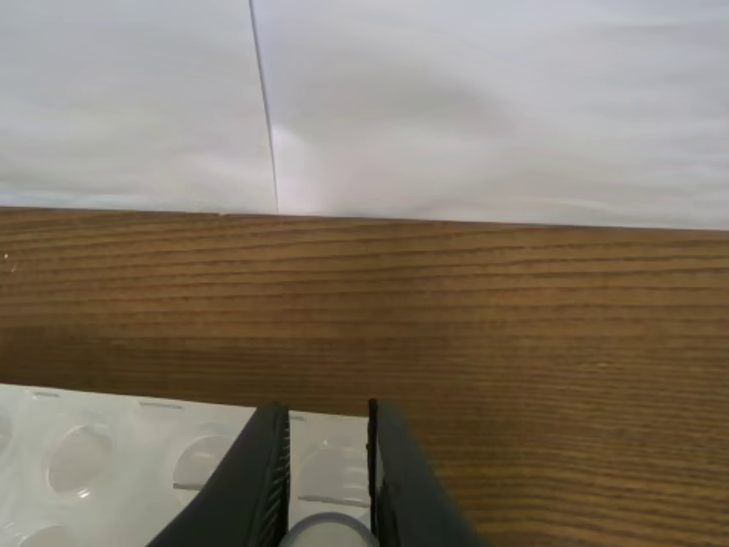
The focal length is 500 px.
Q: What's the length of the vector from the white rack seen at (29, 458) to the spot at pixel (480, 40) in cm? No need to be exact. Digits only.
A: 21
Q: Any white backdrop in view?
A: yes
